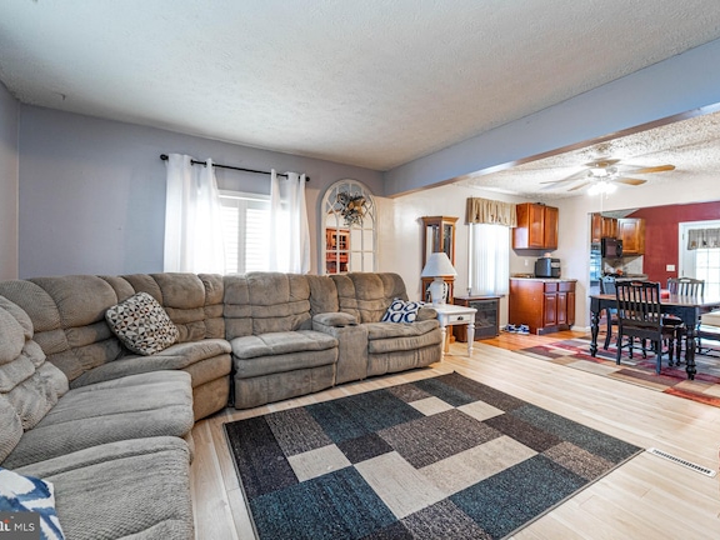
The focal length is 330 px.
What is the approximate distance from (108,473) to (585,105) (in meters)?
3.58

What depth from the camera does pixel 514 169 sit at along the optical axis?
4339 mm

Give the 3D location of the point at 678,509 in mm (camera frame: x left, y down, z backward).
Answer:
(-1573, 1187, -1675)

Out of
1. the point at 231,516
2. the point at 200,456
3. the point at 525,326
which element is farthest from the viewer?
the point at 525,326

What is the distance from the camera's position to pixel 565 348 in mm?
4722

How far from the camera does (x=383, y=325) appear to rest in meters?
3.69

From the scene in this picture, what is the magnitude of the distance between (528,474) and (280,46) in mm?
2929

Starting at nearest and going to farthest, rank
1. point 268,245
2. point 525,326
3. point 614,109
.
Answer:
point 614,109
point 268,245
point 525,326

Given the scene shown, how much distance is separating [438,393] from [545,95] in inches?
105

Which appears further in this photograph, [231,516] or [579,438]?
[579,438]

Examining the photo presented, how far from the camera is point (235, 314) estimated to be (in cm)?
323

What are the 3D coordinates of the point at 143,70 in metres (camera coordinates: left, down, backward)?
(1.51, -1.39, -2.27)

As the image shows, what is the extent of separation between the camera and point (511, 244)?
617 centimetres

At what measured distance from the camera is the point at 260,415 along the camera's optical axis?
261 centimetres

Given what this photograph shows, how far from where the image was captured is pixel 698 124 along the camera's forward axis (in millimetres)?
2921

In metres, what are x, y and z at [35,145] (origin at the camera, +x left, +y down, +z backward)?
(2.80, -1.07, -2.79)

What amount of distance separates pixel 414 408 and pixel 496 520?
120 cm

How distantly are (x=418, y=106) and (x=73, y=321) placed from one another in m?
3.06

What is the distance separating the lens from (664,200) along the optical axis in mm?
5016

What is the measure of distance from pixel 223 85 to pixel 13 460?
2.47m

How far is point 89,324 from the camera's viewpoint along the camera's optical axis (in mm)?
2298

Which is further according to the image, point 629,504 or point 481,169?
point 481,169

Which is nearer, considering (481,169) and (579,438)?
(579,438)
